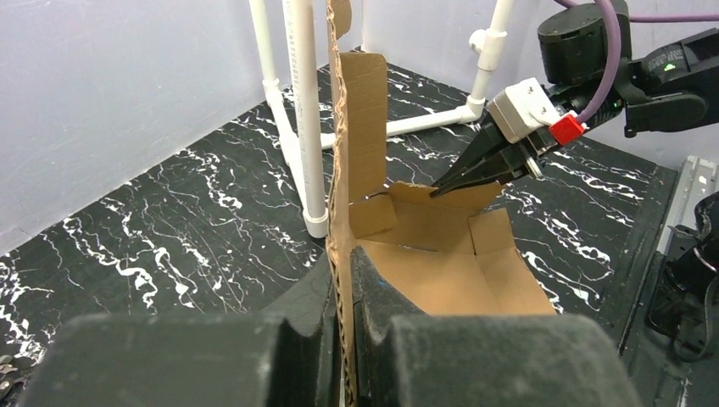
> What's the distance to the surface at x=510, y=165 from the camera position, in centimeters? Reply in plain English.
The surface at x=510, y=165 sits 34.7 centimeters from the camera.
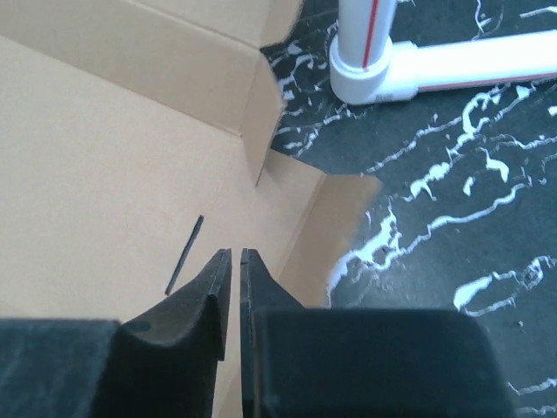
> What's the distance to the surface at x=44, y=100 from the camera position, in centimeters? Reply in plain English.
The surface at x=44, y=100 sits 27.2 centimeters from the camera.
